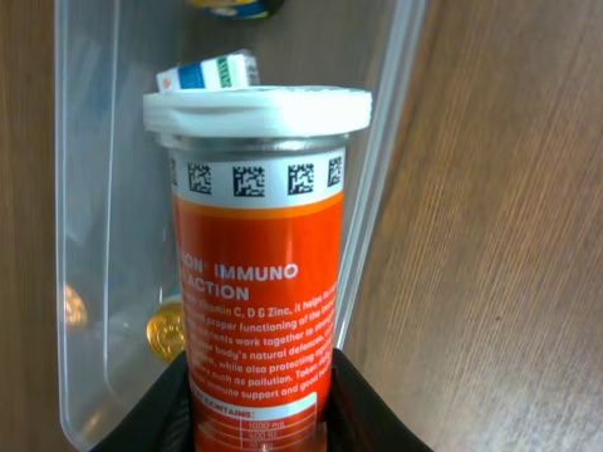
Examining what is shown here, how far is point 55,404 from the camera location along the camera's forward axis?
1.131ft

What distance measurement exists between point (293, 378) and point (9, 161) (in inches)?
12.37

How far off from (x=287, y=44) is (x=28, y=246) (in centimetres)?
25.0

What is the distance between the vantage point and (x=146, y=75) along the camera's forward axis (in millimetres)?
212

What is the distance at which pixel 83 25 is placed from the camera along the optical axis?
0.161 metres

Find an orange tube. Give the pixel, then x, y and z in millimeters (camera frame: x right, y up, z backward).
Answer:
(258, 251), at (-7, -4, -60)

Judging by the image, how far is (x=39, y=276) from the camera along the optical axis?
1.014 ft

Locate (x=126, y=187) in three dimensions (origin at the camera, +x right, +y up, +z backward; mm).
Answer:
(-96, 21, -215)

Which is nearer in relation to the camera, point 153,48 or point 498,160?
point 153,48

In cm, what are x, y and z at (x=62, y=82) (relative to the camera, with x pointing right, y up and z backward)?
(-10.0, 6.0, -16.1)

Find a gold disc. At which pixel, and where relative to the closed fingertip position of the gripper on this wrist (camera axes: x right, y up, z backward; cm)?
(167, 333), offset (-7.2, -3.1, -14.8)

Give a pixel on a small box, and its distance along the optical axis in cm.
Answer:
(207, 73), 21.5 cm

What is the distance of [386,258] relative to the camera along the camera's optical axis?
0.867ft

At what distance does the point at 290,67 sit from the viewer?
24.0 centimetres

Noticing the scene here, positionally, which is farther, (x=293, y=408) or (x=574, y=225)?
(x=574, y=225)

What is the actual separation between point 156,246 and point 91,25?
137 millimetres

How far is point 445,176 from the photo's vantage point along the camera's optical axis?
0.808 feet

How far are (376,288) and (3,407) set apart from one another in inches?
14.31

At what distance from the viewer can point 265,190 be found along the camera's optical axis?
57 millimetres

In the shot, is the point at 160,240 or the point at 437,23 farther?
the point at 160,240
